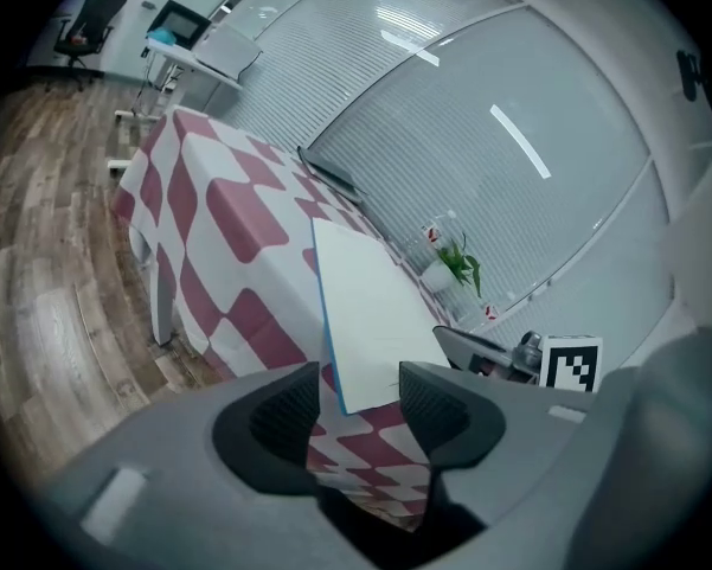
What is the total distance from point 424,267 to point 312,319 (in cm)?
58.3

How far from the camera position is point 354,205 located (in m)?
0.537

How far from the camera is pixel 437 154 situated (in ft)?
1.745

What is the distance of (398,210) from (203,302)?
0.658 metres

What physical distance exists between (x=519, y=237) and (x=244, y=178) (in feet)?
2.781

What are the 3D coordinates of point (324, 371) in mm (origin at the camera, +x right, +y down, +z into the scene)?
(-26, 69, 135)

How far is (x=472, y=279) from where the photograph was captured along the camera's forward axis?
1.832ft

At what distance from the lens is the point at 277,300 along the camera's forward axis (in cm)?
12.6

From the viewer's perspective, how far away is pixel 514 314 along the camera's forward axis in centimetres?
61.8

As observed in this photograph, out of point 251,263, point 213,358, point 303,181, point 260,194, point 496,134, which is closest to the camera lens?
point 251,263

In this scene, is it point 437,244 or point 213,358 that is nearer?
point 213,358

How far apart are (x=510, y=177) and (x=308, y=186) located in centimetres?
72.1

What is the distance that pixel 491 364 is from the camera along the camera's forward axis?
0.158 metres

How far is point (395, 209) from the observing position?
646 mm

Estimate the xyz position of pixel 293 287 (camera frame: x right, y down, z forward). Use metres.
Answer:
(-0.044, 0.002, 0.122)

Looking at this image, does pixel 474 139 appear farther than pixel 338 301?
Yes

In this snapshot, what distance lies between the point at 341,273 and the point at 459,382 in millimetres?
134

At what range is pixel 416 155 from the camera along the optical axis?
0.556 m

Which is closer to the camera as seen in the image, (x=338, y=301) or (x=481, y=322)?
(x=338, y=301)

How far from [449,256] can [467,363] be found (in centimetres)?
43.9

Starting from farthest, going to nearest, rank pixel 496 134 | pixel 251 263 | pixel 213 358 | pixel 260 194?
pixel 496 134, pixel 213 358, pixel 260 194, pixel 251 263

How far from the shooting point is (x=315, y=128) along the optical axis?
2.020 ft

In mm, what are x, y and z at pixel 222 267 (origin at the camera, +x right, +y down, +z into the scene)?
(-118, -15, 138)
